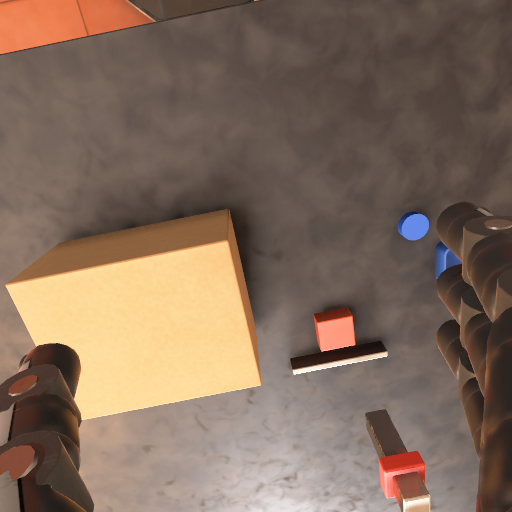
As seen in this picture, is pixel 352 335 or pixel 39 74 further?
pixel 352 335

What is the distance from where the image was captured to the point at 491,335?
6.7cm

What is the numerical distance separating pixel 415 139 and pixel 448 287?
1.229 ft

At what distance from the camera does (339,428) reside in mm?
611

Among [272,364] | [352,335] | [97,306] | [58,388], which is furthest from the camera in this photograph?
[272,364]

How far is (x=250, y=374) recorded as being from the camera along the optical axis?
40.9 centimetres

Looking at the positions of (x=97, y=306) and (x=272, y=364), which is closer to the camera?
(x=97, y=306)

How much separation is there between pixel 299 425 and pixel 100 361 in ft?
1.18

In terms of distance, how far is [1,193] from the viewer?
43.6 centimetres

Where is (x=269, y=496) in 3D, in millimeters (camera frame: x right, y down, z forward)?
(24, 436, 663)

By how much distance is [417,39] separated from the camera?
40.2cm

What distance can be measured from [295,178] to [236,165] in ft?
0.24

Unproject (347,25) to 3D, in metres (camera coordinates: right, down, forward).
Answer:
(0.098, -0.248, 0.393)

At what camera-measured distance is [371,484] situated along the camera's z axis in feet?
2.19

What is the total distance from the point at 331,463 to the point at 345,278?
35.9cm

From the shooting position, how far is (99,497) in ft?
2.09

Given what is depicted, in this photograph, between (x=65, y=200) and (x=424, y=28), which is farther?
(x=65, y=200)

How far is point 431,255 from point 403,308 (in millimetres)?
86

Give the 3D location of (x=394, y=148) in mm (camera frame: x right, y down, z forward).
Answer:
(168, -131, 444)

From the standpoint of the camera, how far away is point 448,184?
465mm

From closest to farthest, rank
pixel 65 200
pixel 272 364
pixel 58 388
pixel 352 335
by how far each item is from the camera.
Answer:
pixel 58 388 → pixel 65 200 → pixel 352 335 → pixel 272 364

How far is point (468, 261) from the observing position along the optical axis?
0.10 meters

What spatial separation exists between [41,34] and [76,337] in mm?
1046
